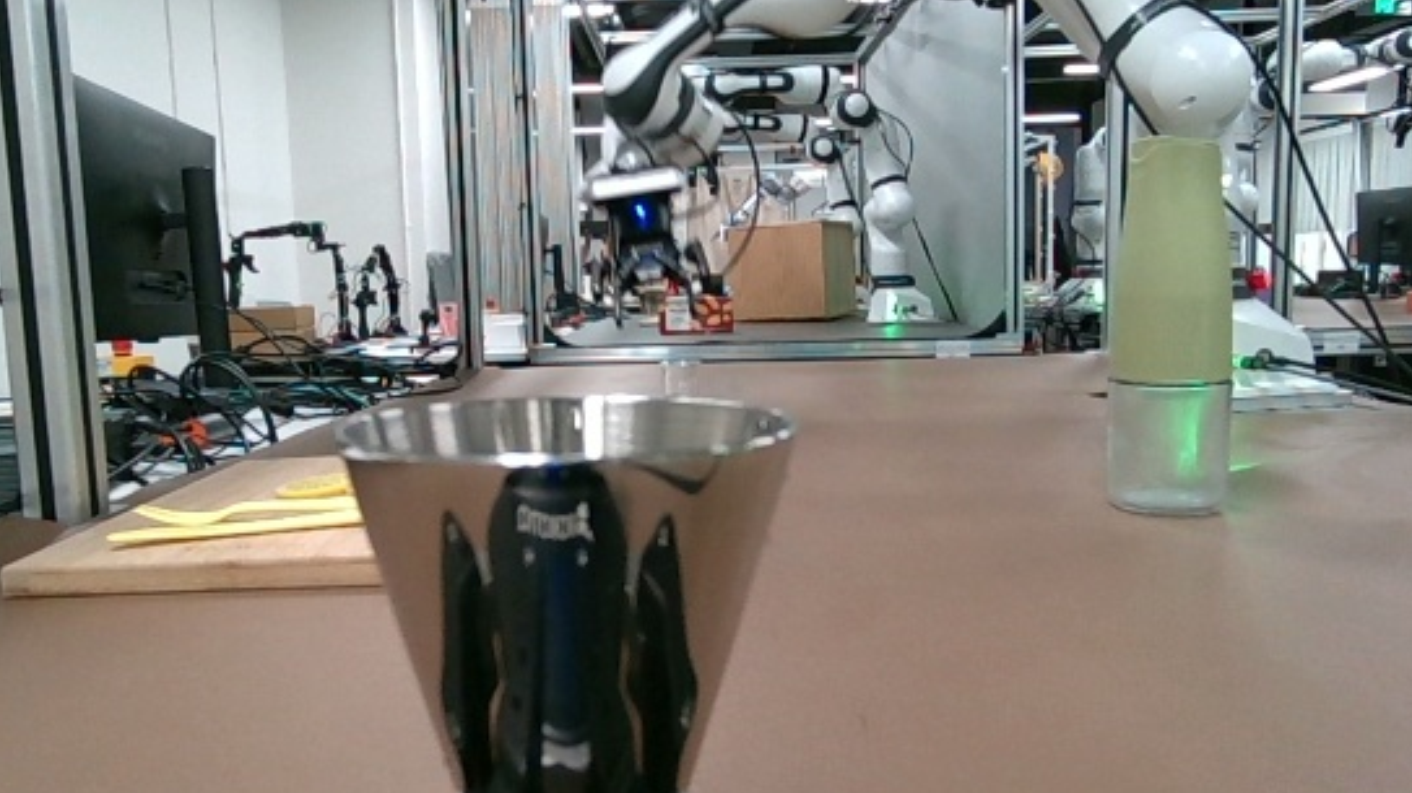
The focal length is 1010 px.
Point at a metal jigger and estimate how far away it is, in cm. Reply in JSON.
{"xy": [565, 542], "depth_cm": 8.5}
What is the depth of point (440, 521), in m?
0.088
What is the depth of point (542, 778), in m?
0.093
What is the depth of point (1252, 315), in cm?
106.8
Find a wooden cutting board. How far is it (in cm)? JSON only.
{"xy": [305, 557], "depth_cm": 53.7}
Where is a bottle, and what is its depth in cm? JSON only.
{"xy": [1171, 276], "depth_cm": 60.7}
